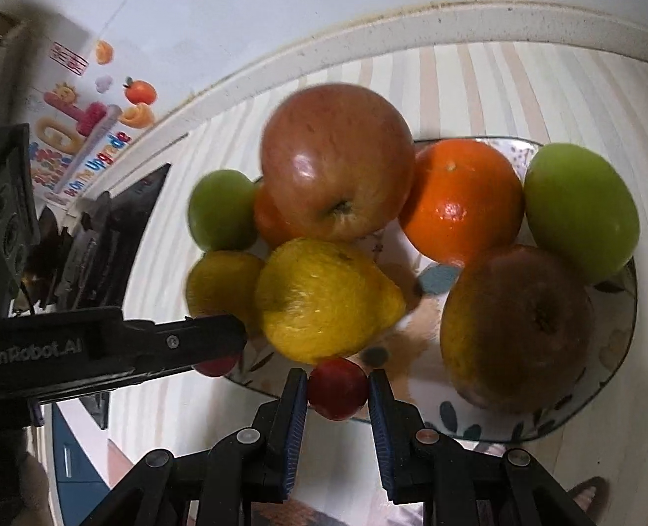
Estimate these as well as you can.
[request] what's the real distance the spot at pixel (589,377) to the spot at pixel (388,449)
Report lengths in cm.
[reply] Somewhere around 9.9 cm.
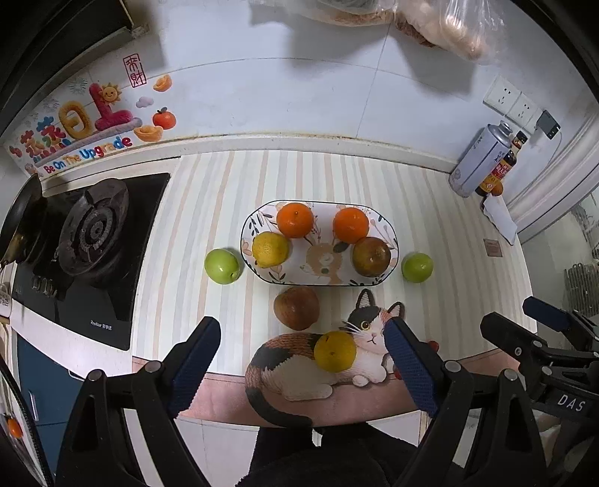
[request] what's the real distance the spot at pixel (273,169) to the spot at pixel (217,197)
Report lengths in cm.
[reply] Somewhere around 13.8 cm.
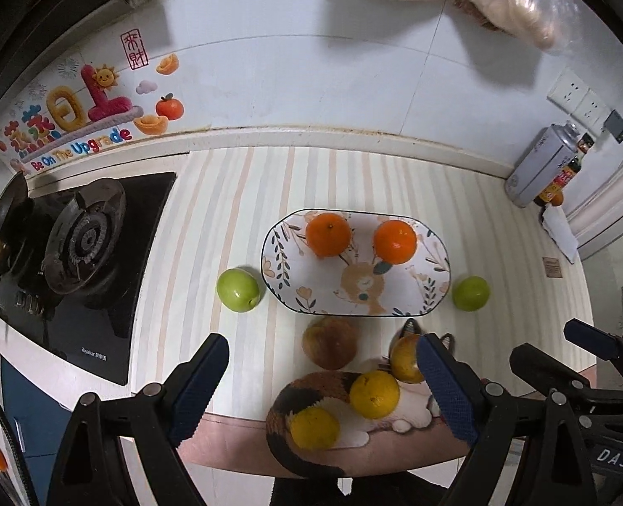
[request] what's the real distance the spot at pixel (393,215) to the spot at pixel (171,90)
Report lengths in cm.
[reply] Somewhere around 45.5 cm.
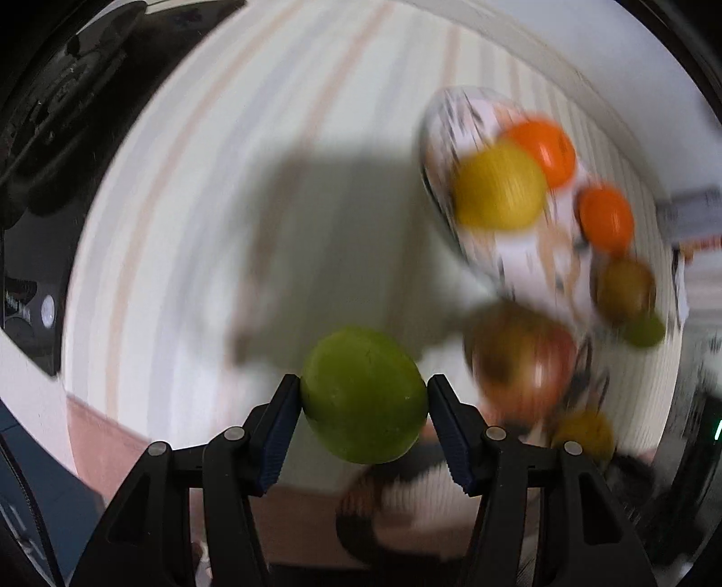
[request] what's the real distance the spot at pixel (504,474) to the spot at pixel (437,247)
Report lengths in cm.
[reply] Somewhere around 13.7 cm.
